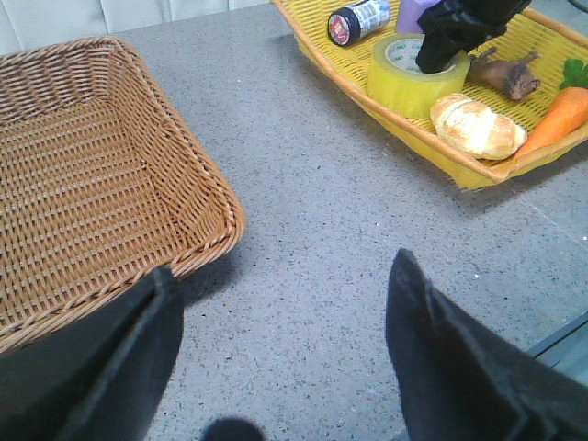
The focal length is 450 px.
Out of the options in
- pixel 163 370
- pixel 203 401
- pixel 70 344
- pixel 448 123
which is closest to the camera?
pixel 70 344

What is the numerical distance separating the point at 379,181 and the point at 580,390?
390 millimetres

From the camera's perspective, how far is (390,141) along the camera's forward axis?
1.630 ft

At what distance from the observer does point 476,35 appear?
0.475 m

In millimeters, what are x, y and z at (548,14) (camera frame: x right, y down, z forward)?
(412, -302, 738)

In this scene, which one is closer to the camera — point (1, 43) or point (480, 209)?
point (480, 209)

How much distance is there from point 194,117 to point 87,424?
476 mm

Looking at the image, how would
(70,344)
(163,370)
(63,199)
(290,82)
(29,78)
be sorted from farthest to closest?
(290,82)
(29,78)
(63,199)
(163,370)
(70,344)

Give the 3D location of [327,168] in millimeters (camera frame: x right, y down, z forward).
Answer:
(34, -33, 464)

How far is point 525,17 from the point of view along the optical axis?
1.887 ft

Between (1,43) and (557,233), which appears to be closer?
(557,233)

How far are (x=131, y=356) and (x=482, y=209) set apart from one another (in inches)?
15.87

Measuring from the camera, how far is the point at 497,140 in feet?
1.408

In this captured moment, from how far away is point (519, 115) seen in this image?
52.1 cm

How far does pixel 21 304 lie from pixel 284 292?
0.192 m

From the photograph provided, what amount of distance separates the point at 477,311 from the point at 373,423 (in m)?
0.122

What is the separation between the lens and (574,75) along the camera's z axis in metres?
0.522

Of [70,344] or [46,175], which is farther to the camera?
[46,175]

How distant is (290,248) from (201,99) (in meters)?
0.251

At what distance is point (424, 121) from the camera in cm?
50.8

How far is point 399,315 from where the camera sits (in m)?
0.106

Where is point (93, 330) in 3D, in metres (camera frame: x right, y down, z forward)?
(-0.036, 0.023, 0.080)

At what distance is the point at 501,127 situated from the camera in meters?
0.428
